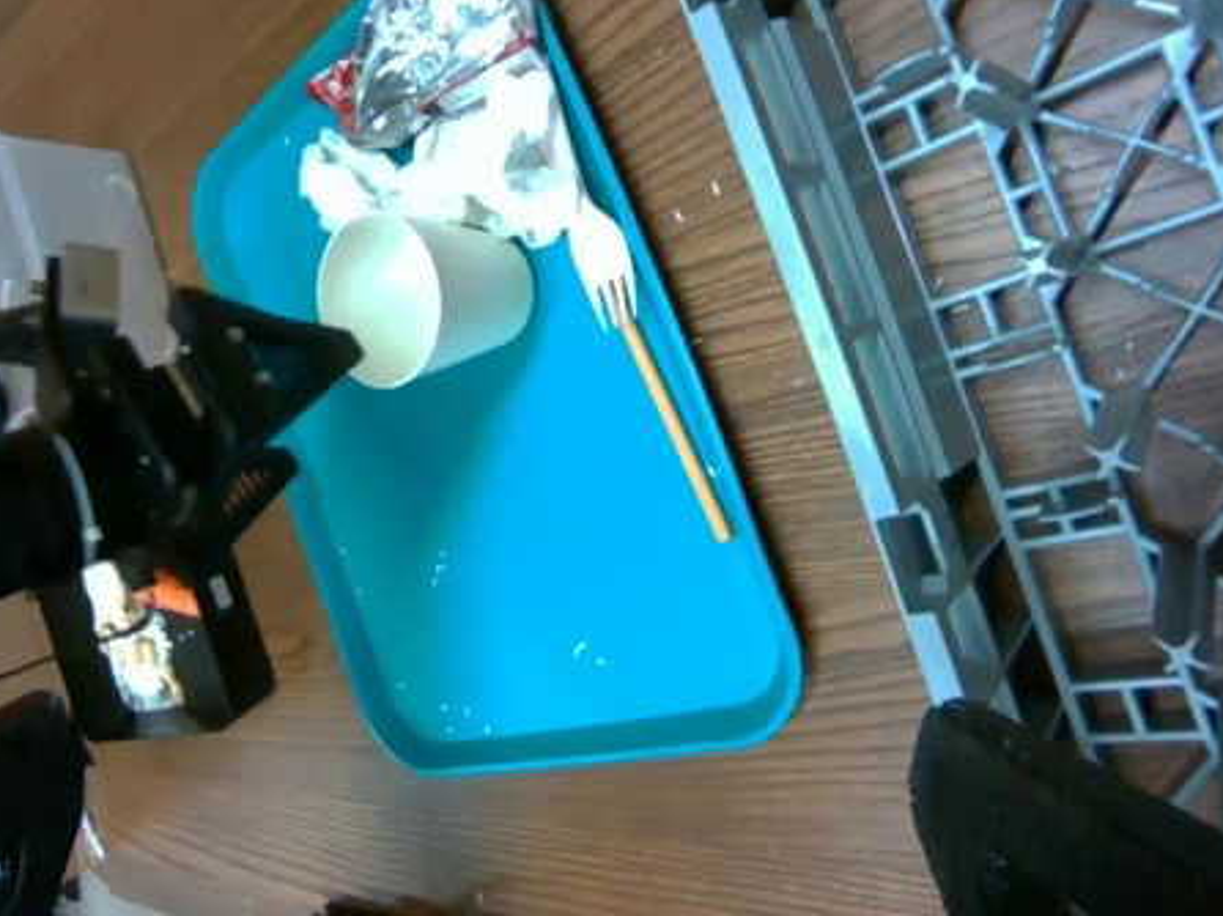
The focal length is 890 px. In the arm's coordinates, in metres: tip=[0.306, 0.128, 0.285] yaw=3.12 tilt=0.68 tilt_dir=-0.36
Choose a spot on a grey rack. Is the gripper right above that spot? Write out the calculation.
Grey rack: at (1079, 286)
Spot straight below the gripper: (988, 381)
Error right in the image ≈ 0.023 m
Error up in the image ≈ 0.035 m
Image right, in the arm's axes = (cos(yaw), sin(yaw)) = (cos(3.12), sin(3.12)) = (-1.000, 0.022)
Image up, in the arm's axes = (-sin(yaw), cos(yaw)) = (-0.022, -1.000)
Move = error right · image right + error up · image up = 0.023 · (-1.000, 0.022) + 0.035 · (-0.022, -1.000) = (-0.024, -0.034) m
New position = tip + move = (0.306, 0.128) + (-0.024, -0.034) = (0.282, 0.094) m
Length of the move = √((-0.024)² + (-0.034)²) = 0.042 m
Lined up (within 0.02 m)? 0.042 ≥ 0.02, so no
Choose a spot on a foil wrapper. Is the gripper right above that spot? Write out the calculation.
Foil wrapper: at (437, 9)
Spot straight below the gripper: (988, 381)
Error right in the image ≈ -0.233 m
Error up in the image ≈ 0.147 m
Image right, in the arm's axes = (cos(yaw), sin(yaw)) = (cos(3.12), sin(3.12)) = (-1.000, 0.022)
Image up, in the arm's axes = (-sin(yaw), cos(yaw)) = (-0.022, -1.000)
Move = error right · image right + error up · image up = -0.233 · (-1.000, 0.022) + 0.147 · (-0.022, -1.000) = (0.230, -0.152) m
New position = tip + move = (0.306, 0.128) + (0.230, -0.152) = (0.536, -0.024) m
Length of the move = √(0.230² + (-0.152)²) = 0.276 m
Lined up (within 0.02 m)? 0.276 ≥ 0.02, so no
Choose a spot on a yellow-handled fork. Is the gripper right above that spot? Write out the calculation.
Yellow-handled fork: at (664, 410)
Spot straight below the gripper: (988, 381)
Error right in the image ≈ -0.127 m
Error up in the image ≈ -0.028 m
Image right, in the arm's axes = (cos(yaw), sin(yaw)) = (cos(3.12), sin(3.12)) = (-1.000, 0.022)
Image up, in the arm's axes = (-sin(yaw), cos(yaw)) = (-0.022, -1.000)
Move = error right · image right + error up · image up = -0.127 · (-1.000, 0.022) + (-0.028) · (-0.022, -1.000) = (0.128, 0.025) m
New position = tip + move = (0.306, 0.128) + (0.128, 0.025) = (0.434, 0.153) m
Length of the move = √(0.128² + 0.025²) = 0.130 m
Lined up (within 0.02 m)? 0.130 ≥ 0.02, so no
